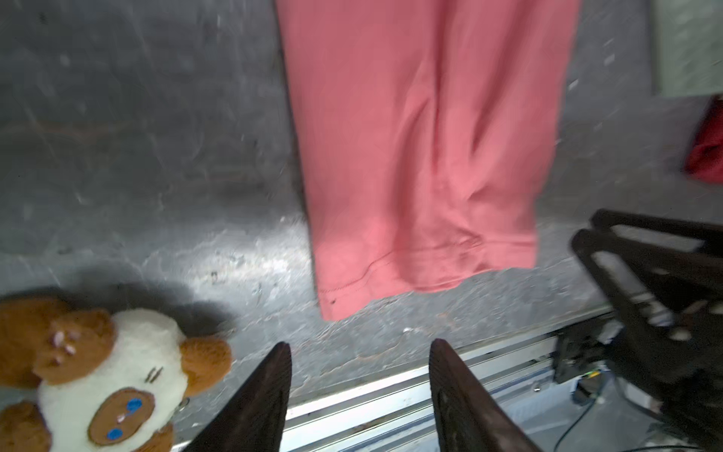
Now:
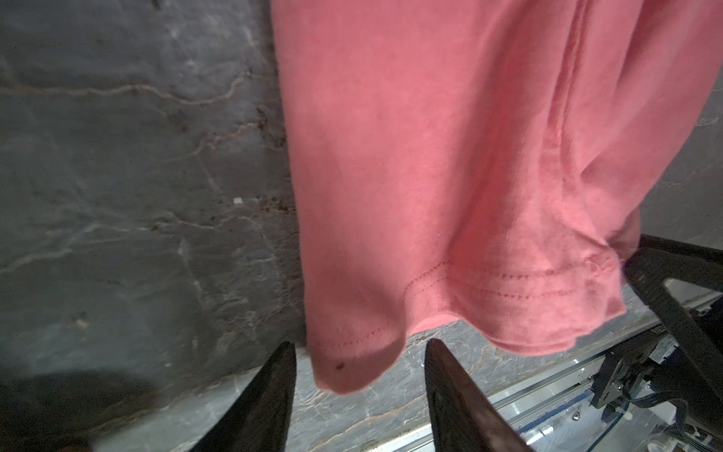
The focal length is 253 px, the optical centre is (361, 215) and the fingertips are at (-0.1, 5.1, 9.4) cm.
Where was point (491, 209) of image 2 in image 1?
[406, 217]
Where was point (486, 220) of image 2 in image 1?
[406, 224]
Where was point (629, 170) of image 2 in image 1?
[509, 192]
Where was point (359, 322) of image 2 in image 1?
[343, 279]
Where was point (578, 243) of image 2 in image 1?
[458, 233]
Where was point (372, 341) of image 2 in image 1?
[351, 290]
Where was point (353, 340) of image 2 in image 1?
[340, 286]
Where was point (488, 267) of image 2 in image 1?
[408, 247]
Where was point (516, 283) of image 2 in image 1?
[419, 253]
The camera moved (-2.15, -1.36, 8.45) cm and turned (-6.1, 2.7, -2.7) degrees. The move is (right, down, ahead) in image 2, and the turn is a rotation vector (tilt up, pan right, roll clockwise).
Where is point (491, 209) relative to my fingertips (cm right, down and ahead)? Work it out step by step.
Same point in image 1: (406, 217)
Lens distortion: small
With the camera's turn undone = (406, 217) rotated by (6.1, -2.7, 2.7) degrees = (394, 192)
Parallax in x = 394 - 491 = -97 px
Pixels from centre = 394 - 361 = 33 px
Depth = (focal length * move right - pixels from centre * move ahead) / parallax = (253 * (-2.15) - 33 * 8.45) / (-97) = (-543.95 - 278.85) / (-97) = -822.8 / (-97) = 8.5 cm
Right of the camera = (x - centre x) * depth / focal length = (491 - 361) * 8.5 / 253 = 4.4 cm
Down from the camera = (y - centre y) * depth / focal length = (209 - 215) * 8.5 / 253 = -0.2 cm
Offset = (right, down, depth) - fingertips = (4.4, -0.2, 8.5) - (-0.1, 5.1, 9.4) = (4.5, -5.3, -0.9) cm
Between the fingers? no
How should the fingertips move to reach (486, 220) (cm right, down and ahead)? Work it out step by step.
Same point in image 1: (406, 224)
Lens distortion: small
With the camera's turn undone = (406, 224) rotated by (6.1, -2.7, 2.7) degrees = (394, 199)
Parallax in x = 394 - 486 = -92 px
Pixels from centre = 394 - 361 = 33 px
Depth = (focal length * move right - pixels from centre * move ahead) / parallax = (253 * (-2.15) - 33 * 8.45) / (-92) = (-543.95 - 278.85) / (-92) = -822.8 / (-92) = 8.9 cm
Right of the camera = (x - centre x) * depth / focal length = (486 - 361) * 8.9 / 253 = 4.4 cm
Down from the camera = (y - centre y) * depth / focal length = (220 - 215) * 8.9 / 253 = 0.2 cm
Offset = (right, down, depth) - fingertips = (4.4, 0.2, 8.9) - (-0.1, 5.1, 9.4) = (4.5, -4.9, -0.5) cm
Between the fingers? no
